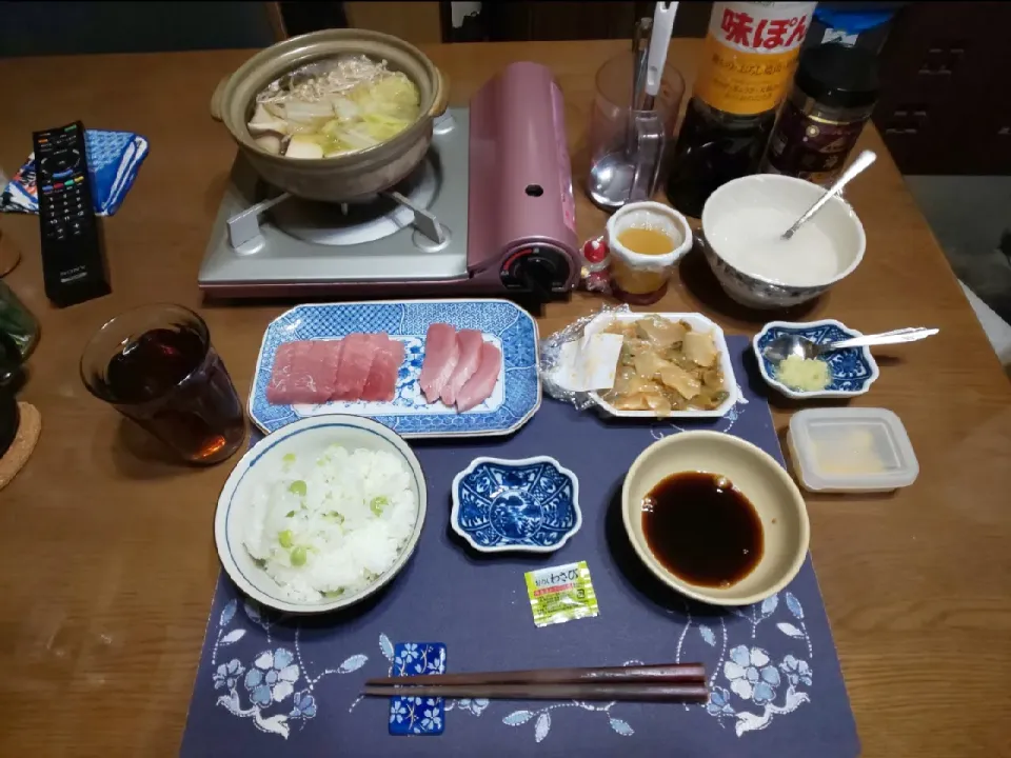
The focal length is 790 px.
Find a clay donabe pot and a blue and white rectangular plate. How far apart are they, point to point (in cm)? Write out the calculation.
Clay donabe pot: pixel (348, 165), depth ~ 64.2 cm
Blue and white rectangular plate: pixel (408, 394), depth ~ 66.6 cm
Difference in the image plane ~ 19.1 cm
Depth difference = 66.6 - 64.2 = 2.4 cm
Straight-line distance = sqrt(difference in the image plane**2 + depth difference**2) = sqrt(19.1**2 + 2.4**2) = 19.3 cm
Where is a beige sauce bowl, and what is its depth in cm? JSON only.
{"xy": [750, 482], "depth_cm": 60.6}
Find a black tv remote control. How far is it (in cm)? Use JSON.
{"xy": [67, 218], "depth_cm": 75.3}
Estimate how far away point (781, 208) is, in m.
0.73
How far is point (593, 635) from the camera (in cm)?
56.8
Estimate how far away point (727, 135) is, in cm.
73.3
